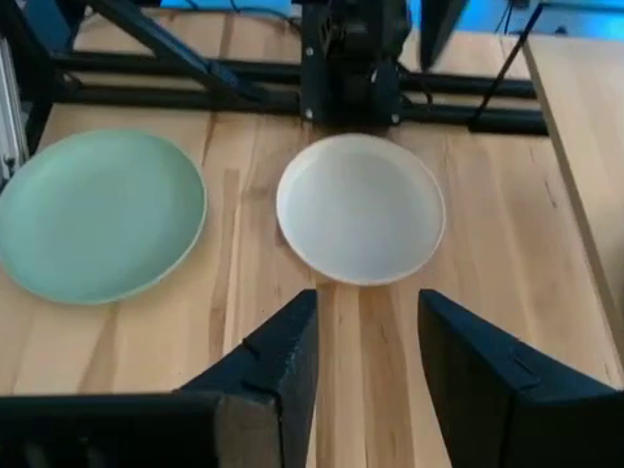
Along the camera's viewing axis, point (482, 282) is 44.9 cm out.
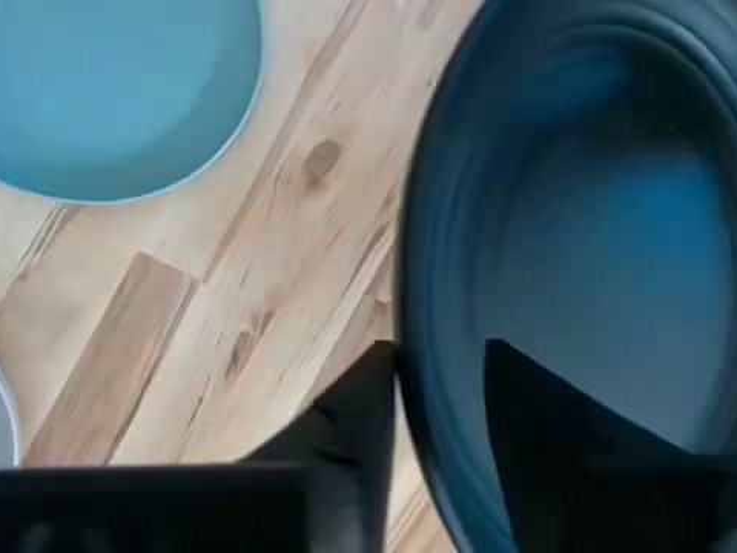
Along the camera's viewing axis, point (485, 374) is 9.6 cm out.
